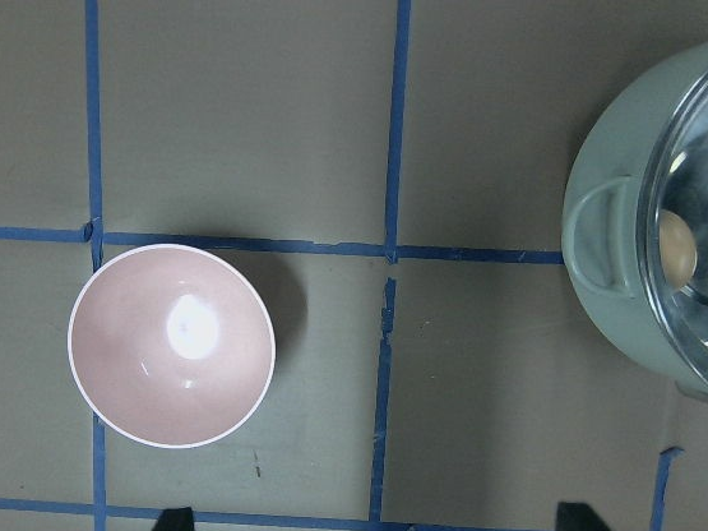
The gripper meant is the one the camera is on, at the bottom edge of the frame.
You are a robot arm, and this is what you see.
Distance from the claw tips to the lid at column 683, row 243 is estimated at 33.9 cm.
To center on the pot at column 646, row 213, the arm must translate right.
From the wrist cam's viewpoint, getting the tool on the pot at column 646, row 213 means going up.
